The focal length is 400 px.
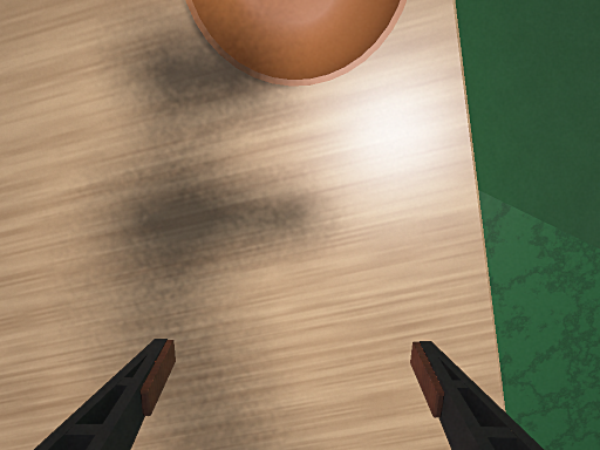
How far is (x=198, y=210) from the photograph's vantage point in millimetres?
255

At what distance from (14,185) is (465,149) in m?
0.282

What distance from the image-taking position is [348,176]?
0.246m

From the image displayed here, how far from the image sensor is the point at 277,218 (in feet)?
0.837

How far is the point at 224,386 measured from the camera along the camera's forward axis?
29.1cm

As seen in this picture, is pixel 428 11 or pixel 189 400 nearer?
pixel 428 11

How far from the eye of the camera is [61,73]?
0.235 metres

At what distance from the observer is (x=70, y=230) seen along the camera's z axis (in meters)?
0.262

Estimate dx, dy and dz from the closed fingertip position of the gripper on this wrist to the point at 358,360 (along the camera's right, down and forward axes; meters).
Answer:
(0.043, 0.059, 0.166)

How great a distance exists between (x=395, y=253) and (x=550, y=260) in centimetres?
101.9

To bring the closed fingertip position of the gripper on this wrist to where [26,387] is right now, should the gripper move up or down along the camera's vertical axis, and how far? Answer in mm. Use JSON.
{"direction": "down", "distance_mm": 84}

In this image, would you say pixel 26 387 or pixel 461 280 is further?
pixel 26 387

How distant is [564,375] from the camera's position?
116.8 cm

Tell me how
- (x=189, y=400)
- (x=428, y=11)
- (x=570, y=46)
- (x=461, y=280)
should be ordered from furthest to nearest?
(x=570, y=46) → (x=189, y=400) → (x=461, y=280) → (x=428, y=11)

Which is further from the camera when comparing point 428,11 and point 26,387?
point 26,387

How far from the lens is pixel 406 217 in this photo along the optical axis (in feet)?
0.827

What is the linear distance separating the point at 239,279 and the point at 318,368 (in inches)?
3.39

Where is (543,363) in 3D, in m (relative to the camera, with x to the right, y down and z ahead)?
(0.703, 0.401, 1.159)

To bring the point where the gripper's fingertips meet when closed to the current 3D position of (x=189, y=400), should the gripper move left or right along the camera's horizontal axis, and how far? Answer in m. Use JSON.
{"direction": "left", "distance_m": 0.080}

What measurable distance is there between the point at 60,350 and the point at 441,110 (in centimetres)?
30.4

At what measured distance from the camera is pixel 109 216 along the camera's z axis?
0.259 meters

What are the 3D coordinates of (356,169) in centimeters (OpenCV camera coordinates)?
(3.5, -3.4, 24.5)

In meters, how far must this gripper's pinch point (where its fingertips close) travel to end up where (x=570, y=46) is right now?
0.617

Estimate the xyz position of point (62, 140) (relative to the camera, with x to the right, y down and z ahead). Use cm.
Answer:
(-14.6, -5.2, 24.6)

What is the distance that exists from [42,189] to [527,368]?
1305 millimetres

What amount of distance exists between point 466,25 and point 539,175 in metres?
0.373

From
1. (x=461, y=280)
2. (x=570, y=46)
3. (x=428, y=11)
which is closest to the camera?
(x=428, y=11)
